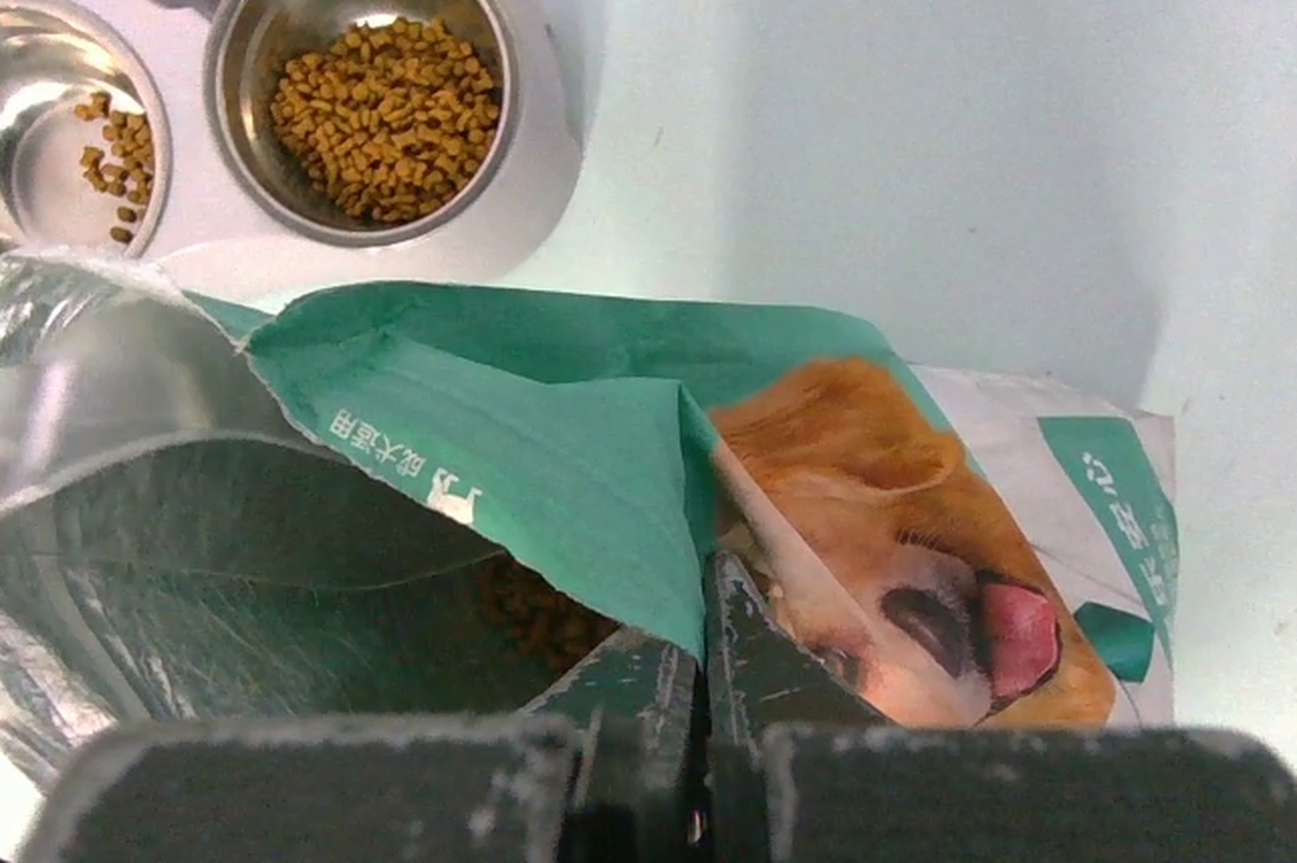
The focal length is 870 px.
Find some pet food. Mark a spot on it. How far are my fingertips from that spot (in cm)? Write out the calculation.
Where the fingertips would meet: at (701, 568), depth: about 14.9 cm
Pet food: at (386, 109), depth: about 37.7 cm
Forward = object depth - fingertip depth = 37.7 - 14.9 = 22.8 cm
Right of the fingertips: about -13.9 cm
Down from the fingertips: about -17.2 cm
Straight-line distance = sqrt(forward^2 + right^2 + down^2) = sqrt(22.8^2 + (-13.9)^2 + (-17.2)^2) = 31.8 cm
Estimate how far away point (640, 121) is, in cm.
40.7
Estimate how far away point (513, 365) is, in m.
0.151
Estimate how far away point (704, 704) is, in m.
0.087
